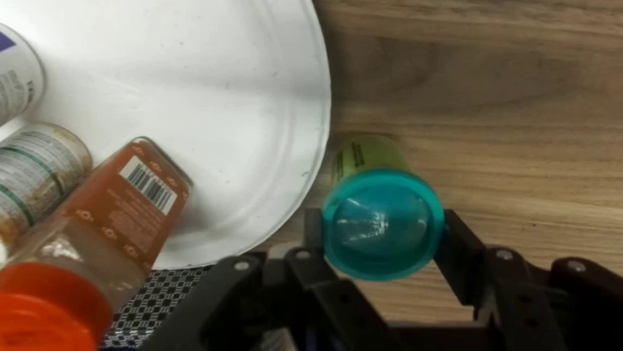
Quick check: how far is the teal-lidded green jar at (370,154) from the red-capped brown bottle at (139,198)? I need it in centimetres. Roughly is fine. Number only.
11
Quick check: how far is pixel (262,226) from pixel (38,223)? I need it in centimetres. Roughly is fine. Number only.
11
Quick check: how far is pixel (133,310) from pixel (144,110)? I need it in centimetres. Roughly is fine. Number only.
11
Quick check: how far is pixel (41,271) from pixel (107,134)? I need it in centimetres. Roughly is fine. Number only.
10
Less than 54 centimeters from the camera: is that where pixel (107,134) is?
yes
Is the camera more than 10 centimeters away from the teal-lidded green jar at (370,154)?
yes
